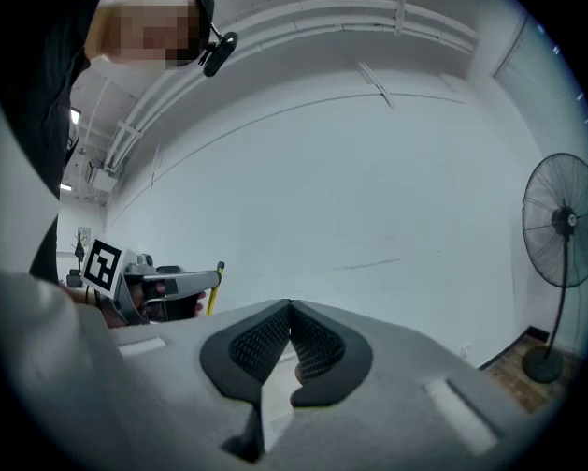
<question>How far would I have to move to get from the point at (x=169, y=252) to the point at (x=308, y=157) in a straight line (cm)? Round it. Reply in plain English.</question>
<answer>As the crow flies, the point at (x=169, y=252) to the point at (x=308, y=157) is 136 centimetres.</answer>
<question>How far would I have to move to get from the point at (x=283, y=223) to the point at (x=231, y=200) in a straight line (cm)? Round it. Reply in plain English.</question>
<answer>As the crow flies, the point at (x=283, y=223) to the point at (x=231, y=200) is 40 centimetres.</answer>
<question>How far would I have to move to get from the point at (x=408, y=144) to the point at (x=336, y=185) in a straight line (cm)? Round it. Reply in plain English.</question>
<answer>As the crow flies, the point at (x=408, y=144) to the point at (x=336, y=185) is 52 centimetres.</answer>
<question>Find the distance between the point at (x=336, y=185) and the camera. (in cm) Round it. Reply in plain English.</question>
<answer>From the lens, the point at (x=336, y=185) is about 69 centimetres away.</answer>
